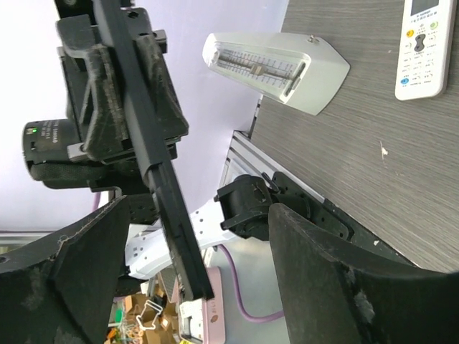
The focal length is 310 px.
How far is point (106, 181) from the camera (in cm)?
31.5
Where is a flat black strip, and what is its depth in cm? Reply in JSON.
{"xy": [173, 215], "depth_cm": 11.8}
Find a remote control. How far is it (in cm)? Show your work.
Pixel: (425, 46)
Edge pixels: (399, 47), (450, 52)
Size in the image = √((450 − 399)² + (52 − 47)²) = 51 px
Actual size ≈ 5.2 cm
Depth = focal length × actual size / size in the image = 310 × 5.2 / 51 = 31.6 cm
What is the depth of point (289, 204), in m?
0.489
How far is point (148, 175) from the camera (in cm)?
12.9
